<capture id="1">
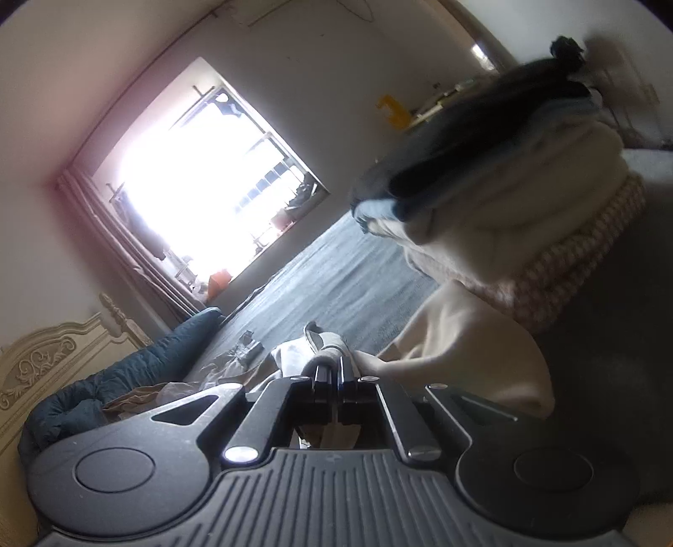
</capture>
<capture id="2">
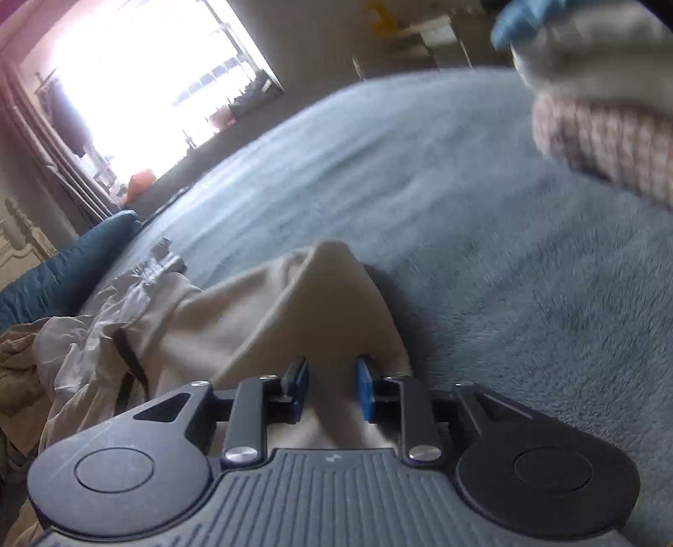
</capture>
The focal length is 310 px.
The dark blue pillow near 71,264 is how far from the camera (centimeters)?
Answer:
86.9
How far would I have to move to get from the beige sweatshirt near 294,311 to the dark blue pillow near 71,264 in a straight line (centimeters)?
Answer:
119.5
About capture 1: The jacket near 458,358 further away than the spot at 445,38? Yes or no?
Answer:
No.
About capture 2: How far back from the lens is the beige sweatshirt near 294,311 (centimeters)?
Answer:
17.1
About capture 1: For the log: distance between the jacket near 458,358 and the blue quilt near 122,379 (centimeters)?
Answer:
141.2
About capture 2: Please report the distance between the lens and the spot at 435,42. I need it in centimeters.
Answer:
113.6
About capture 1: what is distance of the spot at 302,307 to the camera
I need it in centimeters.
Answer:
80.8
